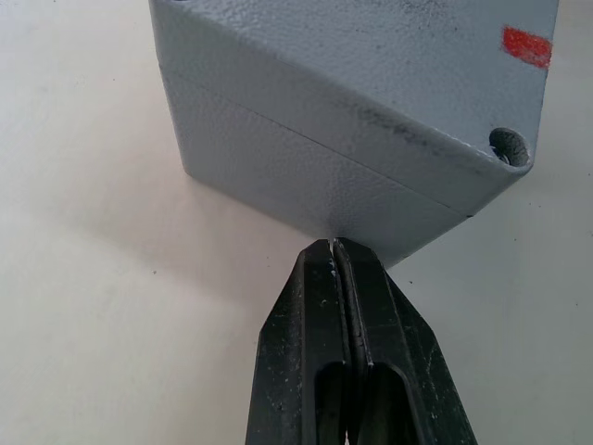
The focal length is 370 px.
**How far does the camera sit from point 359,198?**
approximately 0.077m

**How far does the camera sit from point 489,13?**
approximately 0.074m

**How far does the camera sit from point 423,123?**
approximately 0.058m

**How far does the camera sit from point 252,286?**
approximately 0.101m

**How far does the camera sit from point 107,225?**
approximately 0.101m

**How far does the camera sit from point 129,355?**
approximately 0.090m

